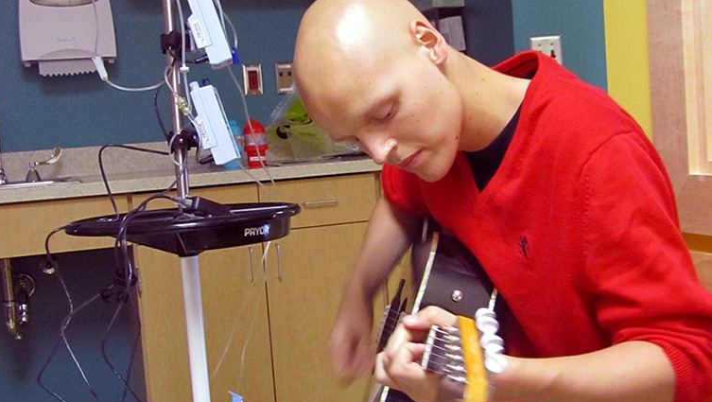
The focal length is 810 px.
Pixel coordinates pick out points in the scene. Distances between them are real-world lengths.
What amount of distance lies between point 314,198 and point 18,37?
128 centimetres

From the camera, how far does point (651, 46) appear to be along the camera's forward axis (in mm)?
1486

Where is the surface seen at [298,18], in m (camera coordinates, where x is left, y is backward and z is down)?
(0.22, -3.13, -0.70)

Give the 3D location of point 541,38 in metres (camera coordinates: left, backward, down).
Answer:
(-0.45, -1.97, -0.40)

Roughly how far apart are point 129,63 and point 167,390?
4.06ft

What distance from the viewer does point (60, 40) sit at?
287 cm

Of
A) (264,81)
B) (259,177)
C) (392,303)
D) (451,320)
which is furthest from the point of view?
(264,81)

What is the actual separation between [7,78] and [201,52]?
1.64 m

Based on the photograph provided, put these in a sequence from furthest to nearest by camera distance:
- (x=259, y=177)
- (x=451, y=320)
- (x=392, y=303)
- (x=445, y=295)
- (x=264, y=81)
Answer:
(x=264, y=81) > (x=259, y=177) > (x=392, y=303) > (x=445, y=295) > (x=451, y=320)

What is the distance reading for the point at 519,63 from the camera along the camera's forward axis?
1.11 meters

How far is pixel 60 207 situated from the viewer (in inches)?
91.7

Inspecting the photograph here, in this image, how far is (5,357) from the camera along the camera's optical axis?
291 cm

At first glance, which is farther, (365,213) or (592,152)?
(365,213)

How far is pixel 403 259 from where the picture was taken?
1.31 m

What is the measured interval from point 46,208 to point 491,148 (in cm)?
168

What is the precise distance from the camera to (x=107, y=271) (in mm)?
3010

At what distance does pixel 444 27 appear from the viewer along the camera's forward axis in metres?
2.71

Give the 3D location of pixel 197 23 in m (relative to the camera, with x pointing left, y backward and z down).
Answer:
(0.29, -1.50, -0.32)

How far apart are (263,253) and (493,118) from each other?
156 cm

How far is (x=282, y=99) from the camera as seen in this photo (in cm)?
308

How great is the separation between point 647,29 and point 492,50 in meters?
0.89

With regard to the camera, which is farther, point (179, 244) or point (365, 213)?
point (365, 213)

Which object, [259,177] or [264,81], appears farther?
[264,81]
